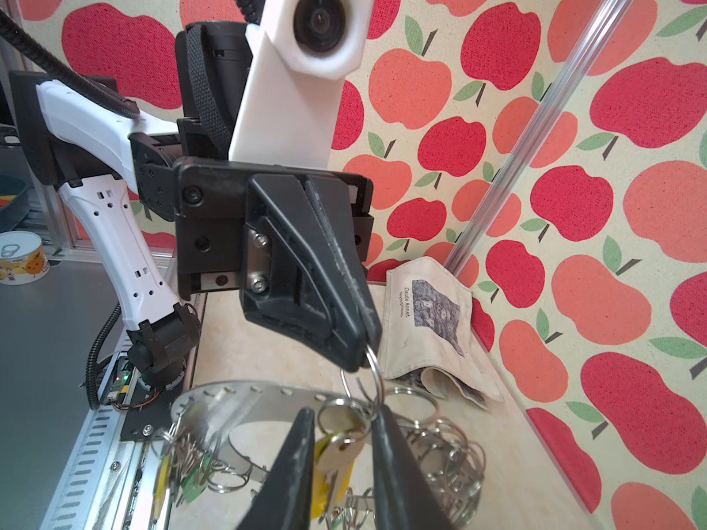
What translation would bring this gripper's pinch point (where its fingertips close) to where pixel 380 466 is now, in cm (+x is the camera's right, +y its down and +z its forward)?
(1.1, 0.0, -2.0)

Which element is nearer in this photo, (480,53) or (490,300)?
(480,53)

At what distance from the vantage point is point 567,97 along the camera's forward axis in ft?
2.279

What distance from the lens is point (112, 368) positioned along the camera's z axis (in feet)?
1.603

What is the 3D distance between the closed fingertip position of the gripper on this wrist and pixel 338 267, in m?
0.046

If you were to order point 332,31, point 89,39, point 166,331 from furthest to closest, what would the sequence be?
point 89,39 > point 166,331 > point 332,31

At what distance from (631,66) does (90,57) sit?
0.994 m

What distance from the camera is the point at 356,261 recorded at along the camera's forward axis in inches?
4.15

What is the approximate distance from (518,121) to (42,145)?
2.909 ft

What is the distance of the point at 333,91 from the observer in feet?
0.439

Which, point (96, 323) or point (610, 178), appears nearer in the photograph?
point (96, 323)

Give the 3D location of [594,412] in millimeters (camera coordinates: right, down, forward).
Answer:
(478, 273, 621)

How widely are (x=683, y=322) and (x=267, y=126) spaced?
0.716 metres

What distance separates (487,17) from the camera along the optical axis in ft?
1.871

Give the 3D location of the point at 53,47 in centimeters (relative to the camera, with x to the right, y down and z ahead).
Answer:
(-48.4, -32.7, 44.7)

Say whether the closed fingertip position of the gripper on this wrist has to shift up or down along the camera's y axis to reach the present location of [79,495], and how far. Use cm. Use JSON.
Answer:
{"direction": "down", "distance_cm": 22.8}

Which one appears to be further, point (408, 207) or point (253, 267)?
point (408, 207)

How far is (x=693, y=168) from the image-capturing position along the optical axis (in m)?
0.512

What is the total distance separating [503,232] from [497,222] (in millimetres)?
35

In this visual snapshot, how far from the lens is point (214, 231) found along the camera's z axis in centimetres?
13.6

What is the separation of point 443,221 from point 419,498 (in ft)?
2.856

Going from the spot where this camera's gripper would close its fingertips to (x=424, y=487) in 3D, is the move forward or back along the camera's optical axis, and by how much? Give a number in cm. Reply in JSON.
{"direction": "back", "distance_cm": 3.1}

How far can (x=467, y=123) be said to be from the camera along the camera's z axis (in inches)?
27.67

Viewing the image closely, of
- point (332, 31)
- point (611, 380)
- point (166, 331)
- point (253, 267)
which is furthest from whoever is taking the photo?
point (611, 380)

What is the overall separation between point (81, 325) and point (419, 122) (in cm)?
77.2

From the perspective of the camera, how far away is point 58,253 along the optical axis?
60.8cm

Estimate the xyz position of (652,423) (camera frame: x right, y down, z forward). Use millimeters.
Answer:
(516, 255, 544)
